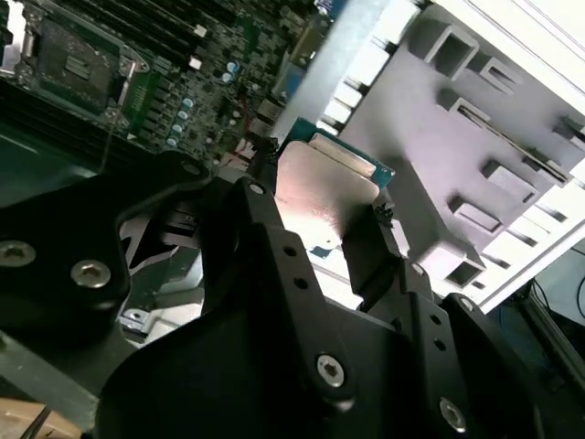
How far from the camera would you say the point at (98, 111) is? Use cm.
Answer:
31.7 centimeters
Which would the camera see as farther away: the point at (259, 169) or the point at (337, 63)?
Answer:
the point at (337, 63)
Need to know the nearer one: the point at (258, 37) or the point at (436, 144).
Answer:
the point at (258, 37)
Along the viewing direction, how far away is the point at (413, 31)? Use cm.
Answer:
29.6 centimeters
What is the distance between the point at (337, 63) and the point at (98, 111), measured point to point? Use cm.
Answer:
25.2 centimeters
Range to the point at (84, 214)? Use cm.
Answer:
7.5 centimeters
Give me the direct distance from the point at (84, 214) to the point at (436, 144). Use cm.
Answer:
33.3 centimeters
